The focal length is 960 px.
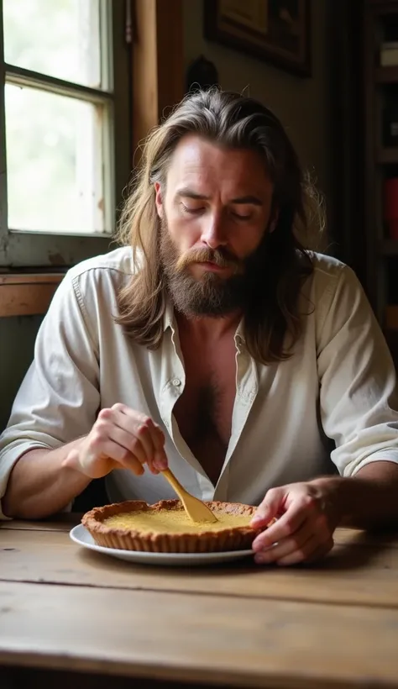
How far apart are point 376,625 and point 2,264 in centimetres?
111

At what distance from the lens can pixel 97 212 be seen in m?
2.23

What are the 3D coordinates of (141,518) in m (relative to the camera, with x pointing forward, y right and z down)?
(1.34, -0.08, 0.24)

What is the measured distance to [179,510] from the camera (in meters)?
1.41

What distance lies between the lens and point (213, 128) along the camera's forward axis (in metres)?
1.77

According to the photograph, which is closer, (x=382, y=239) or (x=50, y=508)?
(x=50, y=508)

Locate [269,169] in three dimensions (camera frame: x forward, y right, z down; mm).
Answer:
(1806, 133, -329)

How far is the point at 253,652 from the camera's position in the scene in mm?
922

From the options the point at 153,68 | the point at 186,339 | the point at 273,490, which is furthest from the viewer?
the point at 153,68

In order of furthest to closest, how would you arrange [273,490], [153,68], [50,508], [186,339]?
[153,68], [186,339], [50,508], [273,490]

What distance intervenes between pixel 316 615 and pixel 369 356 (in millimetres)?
826

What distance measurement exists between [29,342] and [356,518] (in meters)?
0.81

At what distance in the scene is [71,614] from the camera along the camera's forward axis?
3.40 feet

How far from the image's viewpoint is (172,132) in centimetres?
185

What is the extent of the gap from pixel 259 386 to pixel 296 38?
1.70 metres

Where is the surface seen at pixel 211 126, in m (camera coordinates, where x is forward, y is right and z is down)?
(1.78, 0.02, -0.40)

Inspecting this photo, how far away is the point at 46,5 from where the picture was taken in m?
2.02

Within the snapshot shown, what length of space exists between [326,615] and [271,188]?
99cm

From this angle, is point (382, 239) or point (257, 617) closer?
point (257, 617)

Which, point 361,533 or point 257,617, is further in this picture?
point 361,533

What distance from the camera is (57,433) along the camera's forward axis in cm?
168

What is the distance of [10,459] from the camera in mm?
1592

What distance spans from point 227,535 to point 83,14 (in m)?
1.39
